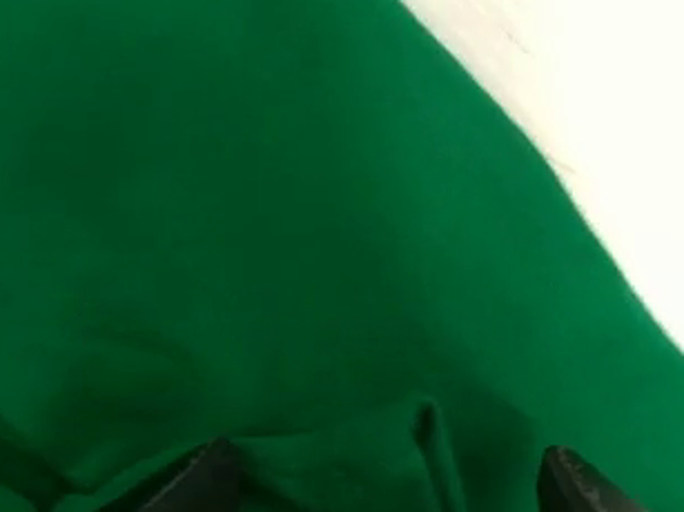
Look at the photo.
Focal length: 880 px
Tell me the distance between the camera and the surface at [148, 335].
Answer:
It's 141 millimetres away.
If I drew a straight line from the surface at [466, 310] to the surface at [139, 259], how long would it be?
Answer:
Just about 53 millimetres.
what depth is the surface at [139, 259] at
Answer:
It's 140 millimetres away.
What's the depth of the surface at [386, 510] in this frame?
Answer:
Estimated at 139 millimetres.
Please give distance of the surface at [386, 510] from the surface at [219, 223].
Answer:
The distance is about 53 millimetres.
